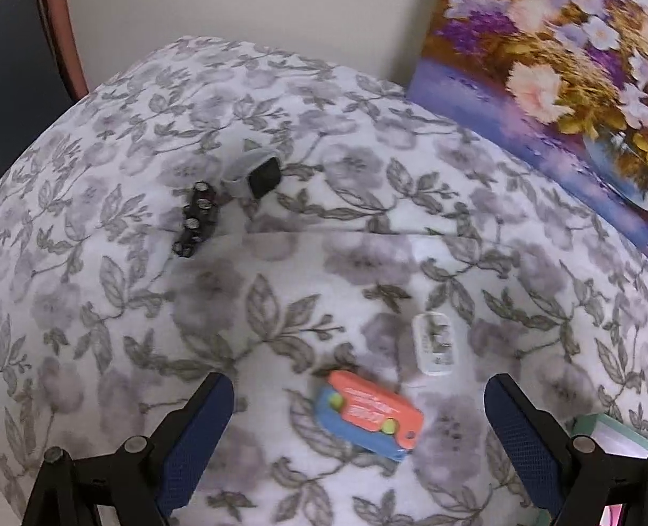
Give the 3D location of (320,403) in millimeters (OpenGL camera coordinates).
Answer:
(-3, -89, -194)

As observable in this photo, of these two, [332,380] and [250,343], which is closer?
[332,380]

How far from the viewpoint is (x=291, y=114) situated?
1.178 feet

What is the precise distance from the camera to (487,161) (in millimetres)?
338

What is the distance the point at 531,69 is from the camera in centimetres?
26.8

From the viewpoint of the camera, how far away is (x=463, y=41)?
0.966ft

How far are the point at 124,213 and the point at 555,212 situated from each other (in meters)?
0.47

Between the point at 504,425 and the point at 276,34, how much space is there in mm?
601

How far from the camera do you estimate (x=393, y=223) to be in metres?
0.28

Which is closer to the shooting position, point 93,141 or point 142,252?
point 142,252

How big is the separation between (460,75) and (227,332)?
0.38 meters

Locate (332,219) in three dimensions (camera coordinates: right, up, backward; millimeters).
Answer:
(7, 38, -285)

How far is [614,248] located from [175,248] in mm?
485

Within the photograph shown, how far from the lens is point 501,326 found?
0.24m

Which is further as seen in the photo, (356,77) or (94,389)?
(356,77)

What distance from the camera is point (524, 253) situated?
263 mm

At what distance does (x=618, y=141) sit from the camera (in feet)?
0.81
